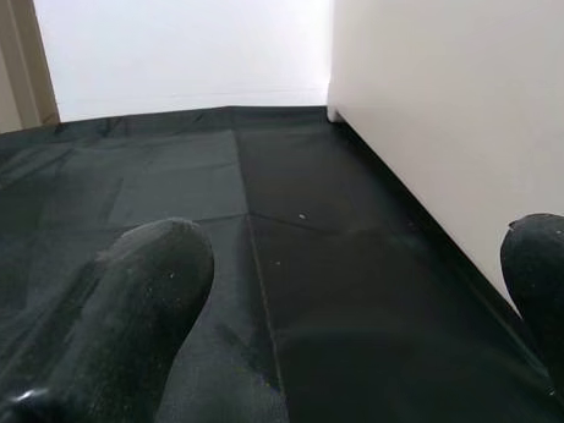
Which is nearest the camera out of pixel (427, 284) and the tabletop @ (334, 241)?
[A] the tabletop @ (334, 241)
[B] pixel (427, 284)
[B]
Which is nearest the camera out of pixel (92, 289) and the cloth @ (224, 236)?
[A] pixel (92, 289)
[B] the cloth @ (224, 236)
[A]
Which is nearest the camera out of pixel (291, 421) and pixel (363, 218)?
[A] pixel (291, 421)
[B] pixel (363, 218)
[A]
